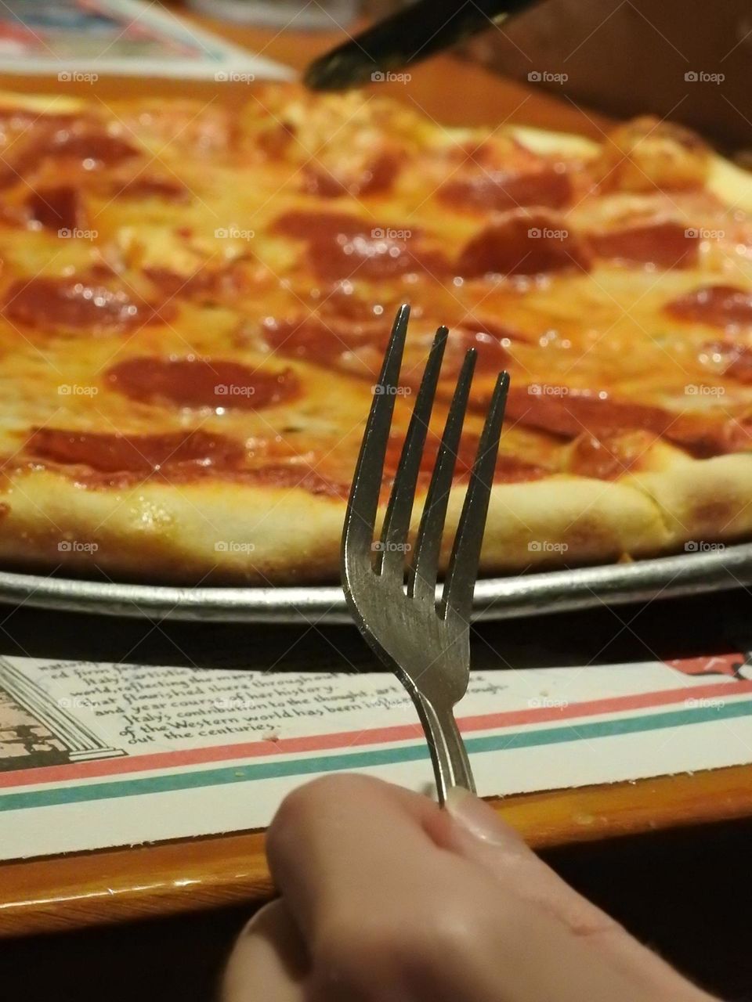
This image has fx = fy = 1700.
The photo places the pepperoni slice at <611, 417> at a depth of 45.0cm.
The photo places the silver fork at a depth of 30.6cm.
The photo places point <251, 550> at a depth of 36.9cm.
The photo places point <17, 427> at a depth of 41.2cm.
The photo places point <338, 472> at a depth of 40.8cm.
The photo places point <620, 775> at a depth of 33.4cm.
The 3D distance between the pepperoni slice at <611, 417> and the silver fork at <382, 562> comes to 16.0cm.
